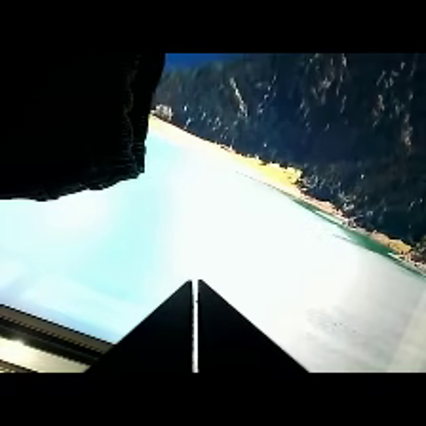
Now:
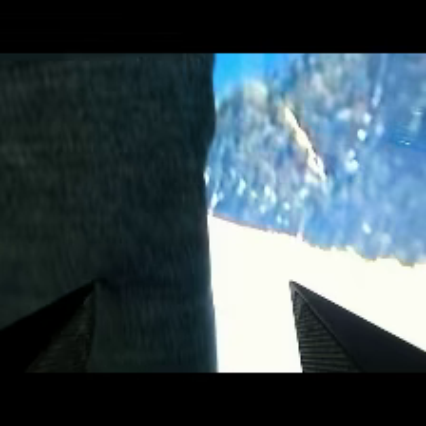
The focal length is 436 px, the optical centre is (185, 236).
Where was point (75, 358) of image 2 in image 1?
on the gripper
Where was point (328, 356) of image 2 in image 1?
on the gripper
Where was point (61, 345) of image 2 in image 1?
on the gripper
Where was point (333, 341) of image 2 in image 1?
on the gripper
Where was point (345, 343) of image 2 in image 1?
on the gripper
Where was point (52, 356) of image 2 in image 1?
on the gripper
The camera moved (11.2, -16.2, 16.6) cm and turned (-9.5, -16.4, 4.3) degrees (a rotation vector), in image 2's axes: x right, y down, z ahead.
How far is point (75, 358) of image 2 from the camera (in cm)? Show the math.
Match in image 1: it moves with the camera, so can't triangulate
Estimated depth ≈ 15.8 cm
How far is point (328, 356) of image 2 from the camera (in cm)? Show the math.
Match in image 1: it moves with the camera, so can't triangulate
Estimated depth ≈ 15.4 cm
